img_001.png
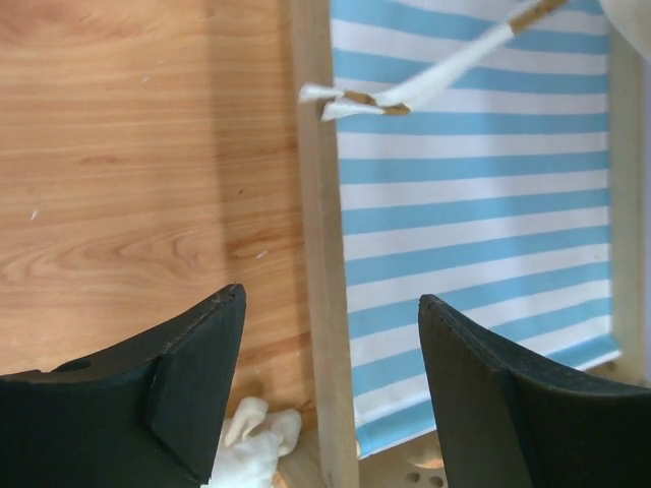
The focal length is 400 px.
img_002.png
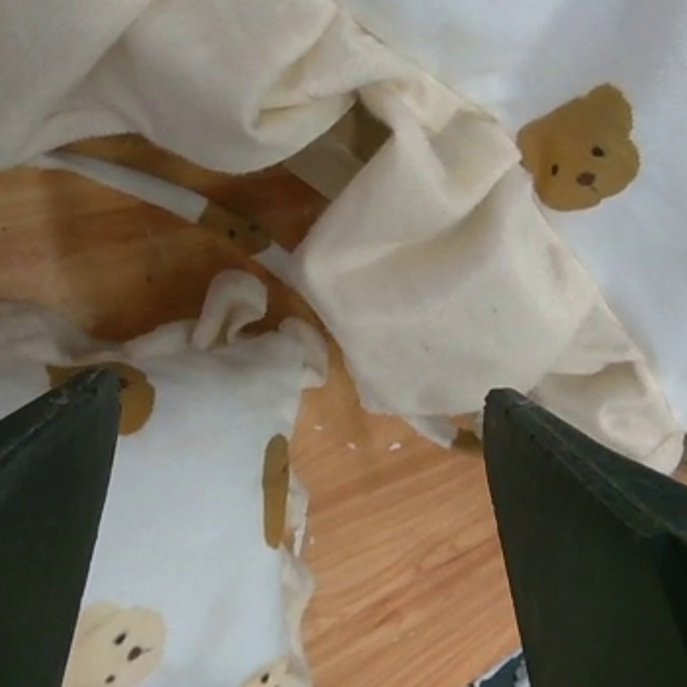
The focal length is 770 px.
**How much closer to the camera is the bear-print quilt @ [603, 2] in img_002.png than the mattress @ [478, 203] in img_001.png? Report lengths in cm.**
18cm.

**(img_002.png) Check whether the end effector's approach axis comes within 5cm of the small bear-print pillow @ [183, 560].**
Nope.

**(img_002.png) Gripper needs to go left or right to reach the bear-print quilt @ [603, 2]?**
Right.

